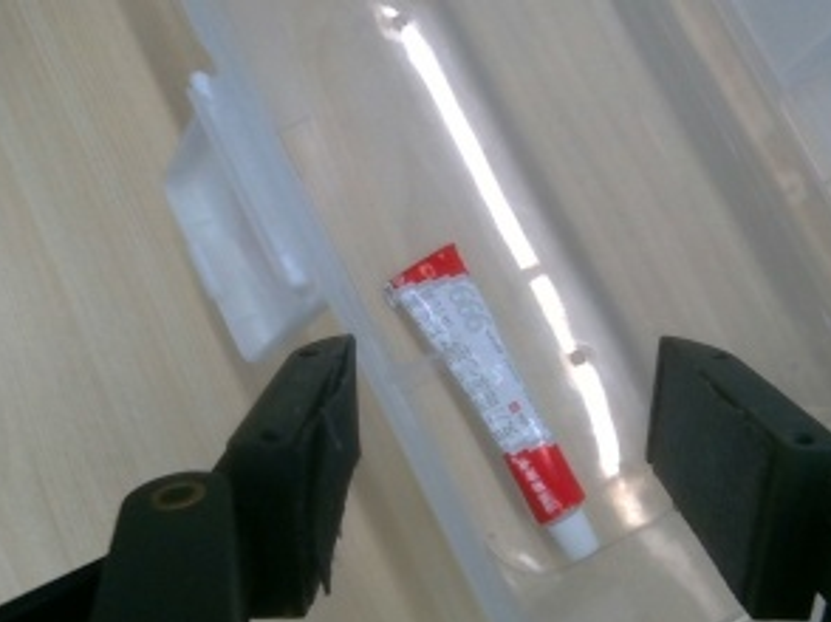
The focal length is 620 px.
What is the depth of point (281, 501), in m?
0.071
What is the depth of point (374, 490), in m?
0.242
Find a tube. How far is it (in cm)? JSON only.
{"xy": [433, 292], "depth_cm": 23.8}
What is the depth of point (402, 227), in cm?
25.4
